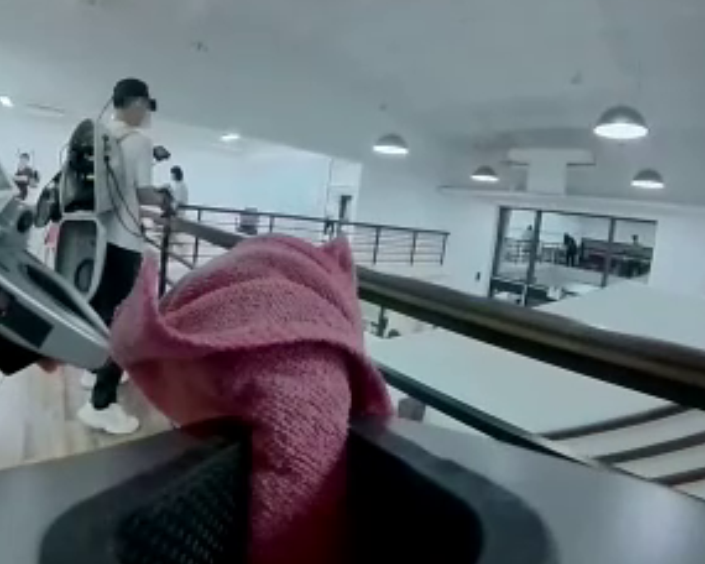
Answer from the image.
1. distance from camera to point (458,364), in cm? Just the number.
253.9
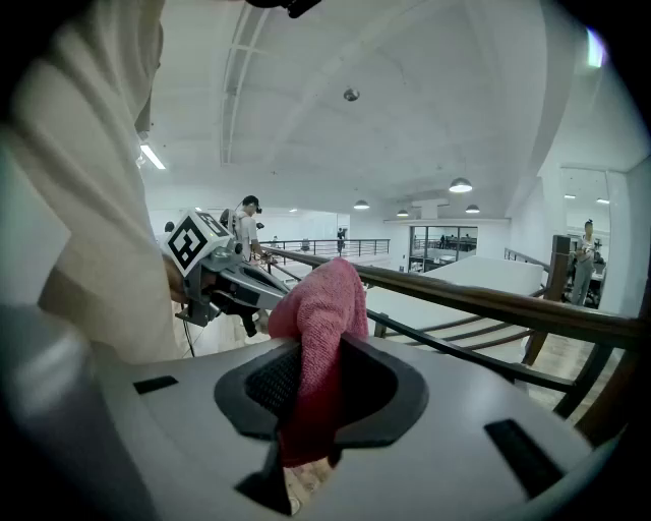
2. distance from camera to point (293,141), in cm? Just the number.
340.3
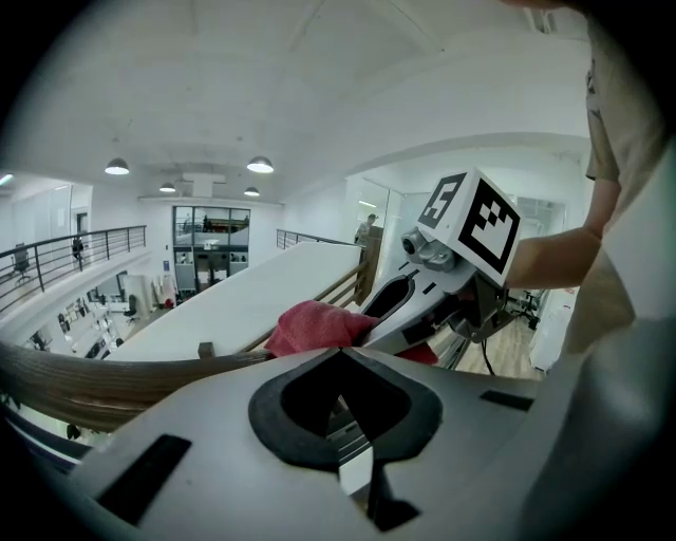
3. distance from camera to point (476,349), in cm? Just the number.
167.5
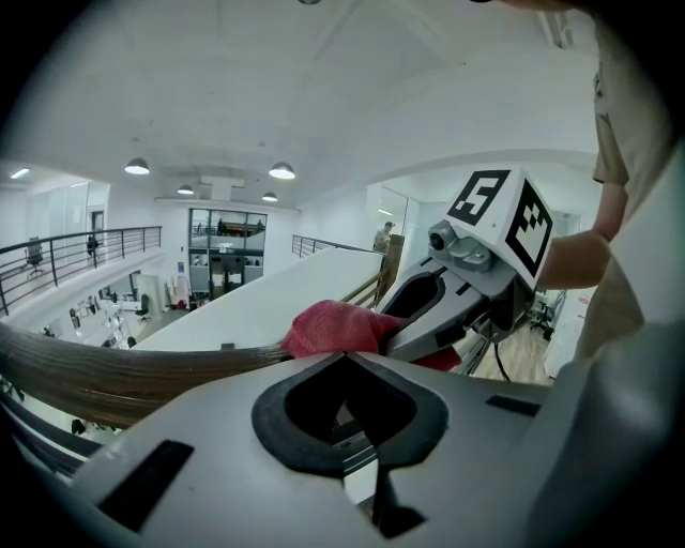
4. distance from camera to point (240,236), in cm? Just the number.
645.8
